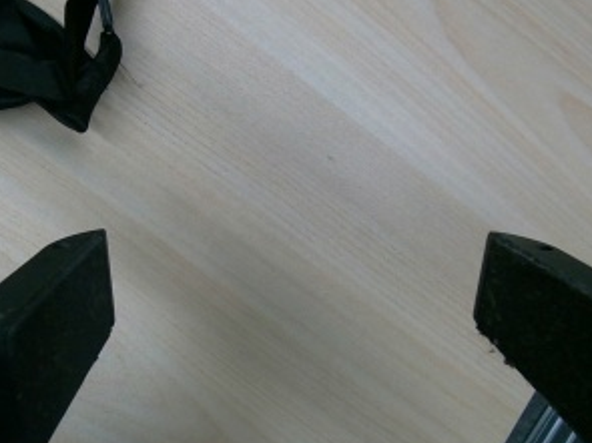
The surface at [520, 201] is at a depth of 0.189 metres.
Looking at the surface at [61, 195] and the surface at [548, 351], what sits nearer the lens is the surface at [548, 351].
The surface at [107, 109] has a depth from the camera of 0.154 metres.
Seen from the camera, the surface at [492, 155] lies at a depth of 0.187 metres.
